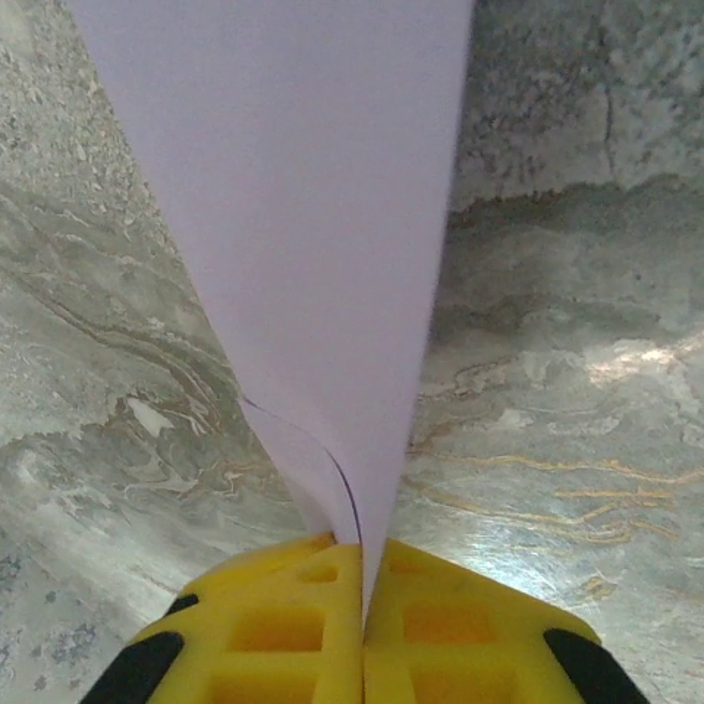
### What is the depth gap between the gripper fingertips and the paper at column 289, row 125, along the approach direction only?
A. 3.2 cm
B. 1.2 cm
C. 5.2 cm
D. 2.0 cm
A

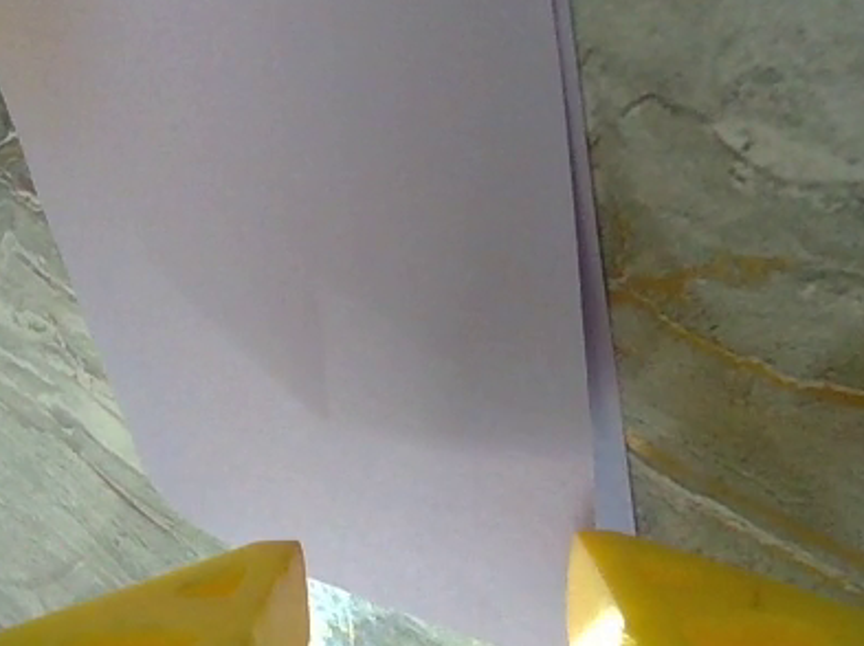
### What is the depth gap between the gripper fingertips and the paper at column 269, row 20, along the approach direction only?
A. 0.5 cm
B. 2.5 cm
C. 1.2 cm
B

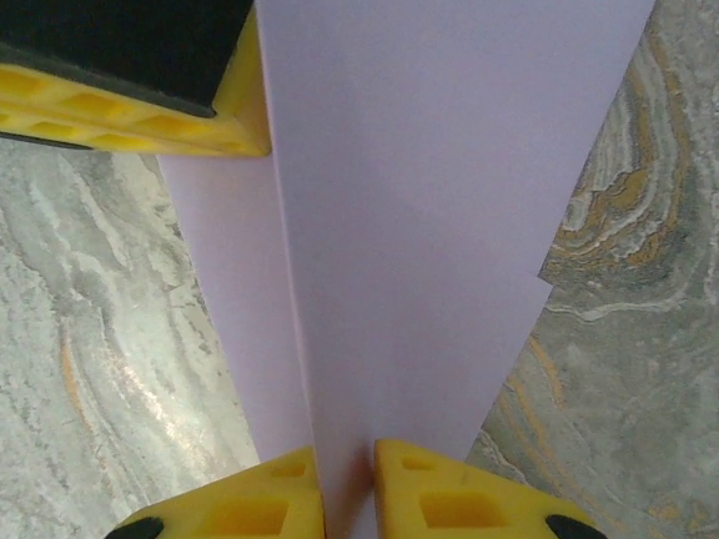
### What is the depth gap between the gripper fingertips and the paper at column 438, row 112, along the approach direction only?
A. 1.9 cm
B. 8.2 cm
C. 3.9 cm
C

